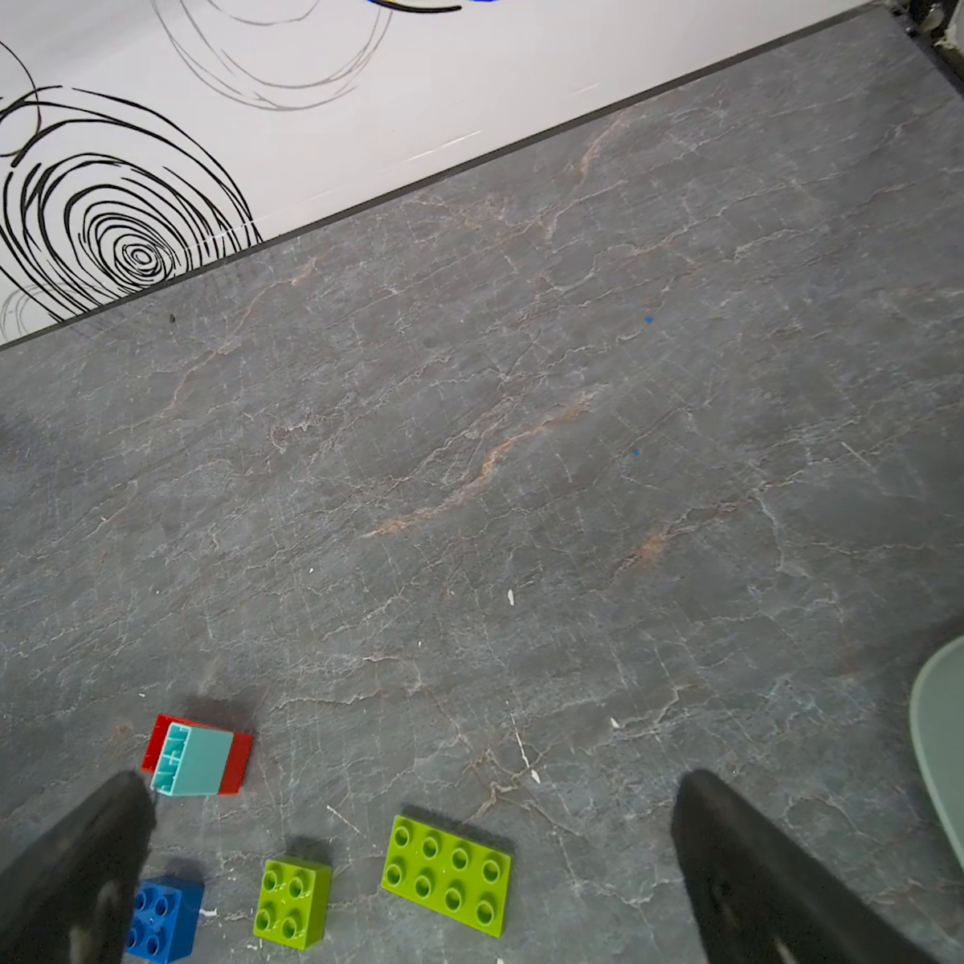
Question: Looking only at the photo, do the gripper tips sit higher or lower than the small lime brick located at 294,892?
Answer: In the photo, the gripper tips appear higher than the small lime brick located at 294,892.

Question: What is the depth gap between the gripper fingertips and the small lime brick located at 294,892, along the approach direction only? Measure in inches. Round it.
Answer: About 4 inches along the axis.

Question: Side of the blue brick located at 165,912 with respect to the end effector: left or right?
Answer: Going by the photo, left.

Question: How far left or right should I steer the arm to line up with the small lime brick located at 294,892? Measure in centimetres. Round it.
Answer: Looks like 7 centimetres to the left.

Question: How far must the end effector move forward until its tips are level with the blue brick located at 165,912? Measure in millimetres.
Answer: 104 millimetres forward.

